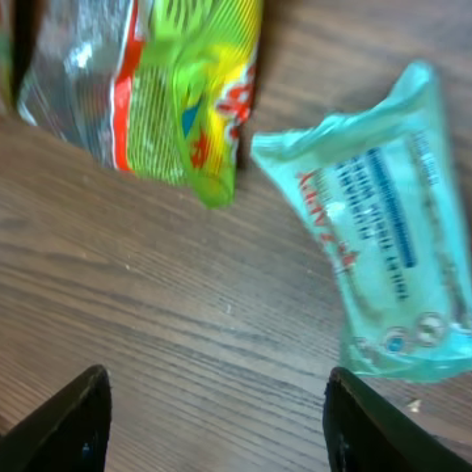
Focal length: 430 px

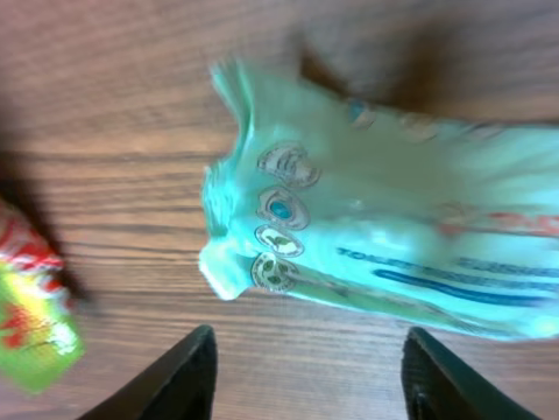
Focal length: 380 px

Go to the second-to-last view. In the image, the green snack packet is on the right.
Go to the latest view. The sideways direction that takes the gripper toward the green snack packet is right.
